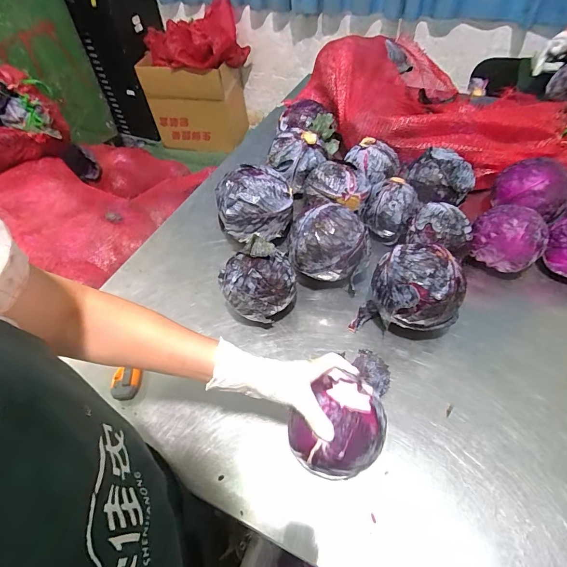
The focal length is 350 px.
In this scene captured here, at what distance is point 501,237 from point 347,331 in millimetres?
308

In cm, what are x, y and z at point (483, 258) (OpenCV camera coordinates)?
(36.8, -4.7, 64.4)

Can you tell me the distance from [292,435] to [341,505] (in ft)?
0.385

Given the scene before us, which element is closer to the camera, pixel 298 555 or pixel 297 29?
pixel 298 555

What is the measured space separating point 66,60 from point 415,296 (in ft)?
6.705

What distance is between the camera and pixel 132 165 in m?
1.331

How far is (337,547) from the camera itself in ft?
1.346

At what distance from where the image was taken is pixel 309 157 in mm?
746

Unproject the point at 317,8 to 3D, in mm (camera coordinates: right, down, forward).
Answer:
(173, -1380, 1758)

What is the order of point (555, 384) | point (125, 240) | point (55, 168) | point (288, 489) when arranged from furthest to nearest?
point (55, 168), point (125, 240), point (555, 384), point (288, 489)

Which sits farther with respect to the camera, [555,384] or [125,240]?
[125,240]

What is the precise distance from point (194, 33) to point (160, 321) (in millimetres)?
1959

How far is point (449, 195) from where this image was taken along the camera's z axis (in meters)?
0.703

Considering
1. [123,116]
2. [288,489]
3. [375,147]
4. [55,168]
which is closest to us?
[288,489]

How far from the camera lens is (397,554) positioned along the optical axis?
0.403m

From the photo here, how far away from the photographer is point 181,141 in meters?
2.291

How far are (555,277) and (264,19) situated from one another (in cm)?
197.3

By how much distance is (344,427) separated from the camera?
1.278ft

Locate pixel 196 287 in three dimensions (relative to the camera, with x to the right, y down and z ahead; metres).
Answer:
(-0.168, 0.008, 0.675)

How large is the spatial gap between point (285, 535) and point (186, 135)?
2317 millimetres

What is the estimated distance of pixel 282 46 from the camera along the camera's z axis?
2000 mm

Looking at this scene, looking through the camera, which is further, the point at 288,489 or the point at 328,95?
the point at 328,95

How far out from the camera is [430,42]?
1.854m
